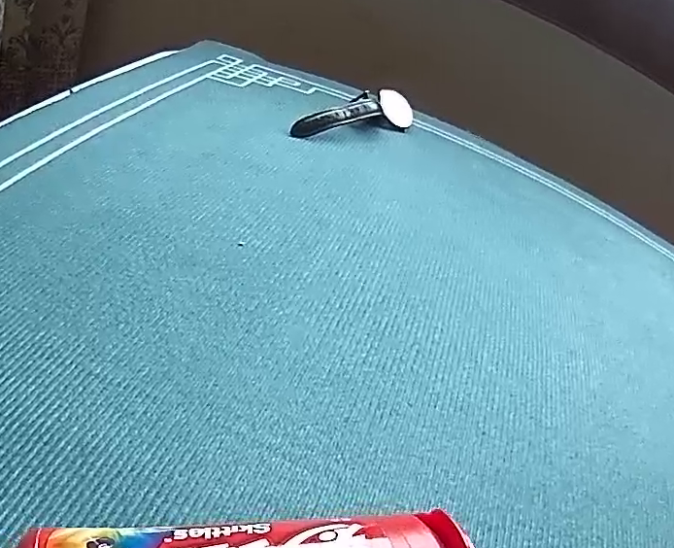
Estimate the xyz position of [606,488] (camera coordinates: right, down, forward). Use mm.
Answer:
(98, 69, 187)

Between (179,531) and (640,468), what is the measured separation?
18.3 cm

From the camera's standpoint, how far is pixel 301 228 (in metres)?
0.256

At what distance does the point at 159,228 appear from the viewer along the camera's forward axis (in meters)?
0.224

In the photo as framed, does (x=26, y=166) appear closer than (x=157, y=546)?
No

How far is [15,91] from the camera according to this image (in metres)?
0.630

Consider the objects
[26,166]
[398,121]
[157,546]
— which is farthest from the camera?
[398,121]

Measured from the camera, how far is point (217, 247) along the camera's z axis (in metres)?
0.225

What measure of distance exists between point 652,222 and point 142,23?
2.055 ft

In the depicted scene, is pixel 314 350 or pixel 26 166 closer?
pixel 314 350

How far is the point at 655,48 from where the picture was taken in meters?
0.550

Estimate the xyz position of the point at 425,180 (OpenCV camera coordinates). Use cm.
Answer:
(5.3, -5.7, 35.3)

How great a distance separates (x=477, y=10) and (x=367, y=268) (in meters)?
0.460

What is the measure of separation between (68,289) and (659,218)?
64.0cm

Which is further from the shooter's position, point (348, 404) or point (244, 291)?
point (244, 291)

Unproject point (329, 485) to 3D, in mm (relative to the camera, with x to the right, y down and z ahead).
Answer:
(-1, 55, 150)

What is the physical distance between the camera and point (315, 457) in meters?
0.156

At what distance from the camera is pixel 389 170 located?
1.133ft

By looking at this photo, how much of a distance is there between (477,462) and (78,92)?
29.5 cm

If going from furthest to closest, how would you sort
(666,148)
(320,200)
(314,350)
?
(666,148) → (320,200) → (314,350)

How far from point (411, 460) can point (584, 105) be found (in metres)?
0.552

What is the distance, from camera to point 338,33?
0.622 meters

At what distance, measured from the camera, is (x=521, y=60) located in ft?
1.947
